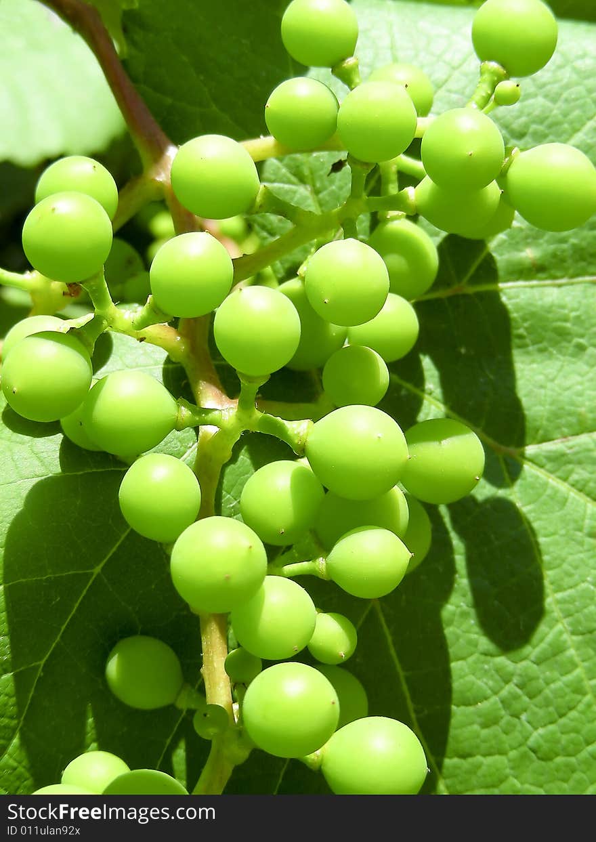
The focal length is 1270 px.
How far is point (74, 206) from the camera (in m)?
0.145
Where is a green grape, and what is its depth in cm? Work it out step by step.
Pixel: (374, 759)
Opposite edges: (322, 759), (425, 759)
Apparent size = 425 - 322 = 103 px
Physical size ~ 1.2 cm
Distance = focal length * physical size / apparent size = 1270 * 1.2 / 103 = 14.8 cm
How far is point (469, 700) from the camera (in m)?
0.186
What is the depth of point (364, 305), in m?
0.149
